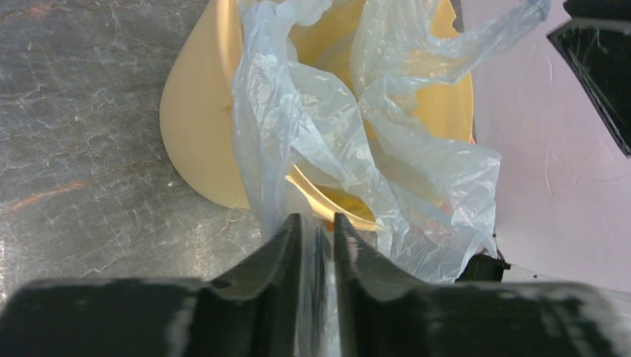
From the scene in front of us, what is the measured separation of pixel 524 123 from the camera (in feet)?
2.491

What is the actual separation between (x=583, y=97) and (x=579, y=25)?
658mm

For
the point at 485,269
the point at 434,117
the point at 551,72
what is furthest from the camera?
the point at 551,72

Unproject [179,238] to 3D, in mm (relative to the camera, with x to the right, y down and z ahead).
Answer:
(-159, 66, 362)

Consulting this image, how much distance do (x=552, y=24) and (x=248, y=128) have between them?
843mm

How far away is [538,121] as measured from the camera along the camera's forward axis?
738 mm

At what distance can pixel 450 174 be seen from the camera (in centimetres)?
18.1

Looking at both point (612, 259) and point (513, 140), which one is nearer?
point (612, 259)

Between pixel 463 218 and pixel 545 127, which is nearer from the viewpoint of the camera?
pixel 463 218

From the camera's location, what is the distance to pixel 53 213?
0.296 m

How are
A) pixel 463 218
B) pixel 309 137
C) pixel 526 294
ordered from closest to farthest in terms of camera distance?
1. pixel 526 294
2. pixel 309 137
3. pixel 463 218

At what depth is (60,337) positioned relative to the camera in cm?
3.0

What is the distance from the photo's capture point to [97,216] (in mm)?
316

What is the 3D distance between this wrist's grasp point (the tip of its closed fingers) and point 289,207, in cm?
1.5

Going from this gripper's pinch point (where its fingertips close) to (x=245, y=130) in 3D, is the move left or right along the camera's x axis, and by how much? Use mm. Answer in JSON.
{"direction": "left", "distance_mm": 32}

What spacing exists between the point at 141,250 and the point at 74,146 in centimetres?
12.2

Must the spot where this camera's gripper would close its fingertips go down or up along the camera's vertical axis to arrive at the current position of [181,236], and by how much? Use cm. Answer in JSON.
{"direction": "down", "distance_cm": 4.5}

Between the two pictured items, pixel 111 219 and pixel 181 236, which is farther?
pixel 181 236

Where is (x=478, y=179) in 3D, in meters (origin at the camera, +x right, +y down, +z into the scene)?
(0.088, 0.000, 0.177)

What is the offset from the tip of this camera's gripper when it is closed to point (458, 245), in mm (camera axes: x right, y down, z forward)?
(75, 16, 20)

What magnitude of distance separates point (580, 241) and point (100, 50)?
2.990 ft

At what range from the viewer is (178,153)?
0.318 metres

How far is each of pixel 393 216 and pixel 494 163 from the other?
64 mm

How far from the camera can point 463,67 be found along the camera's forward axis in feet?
0.784

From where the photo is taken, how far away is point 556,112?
709 mm

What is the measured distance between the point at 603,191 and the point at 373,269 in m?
0.810

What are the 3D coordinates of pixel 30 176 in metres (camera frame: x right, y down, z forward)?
(-0.263, -0.003, 0.288)
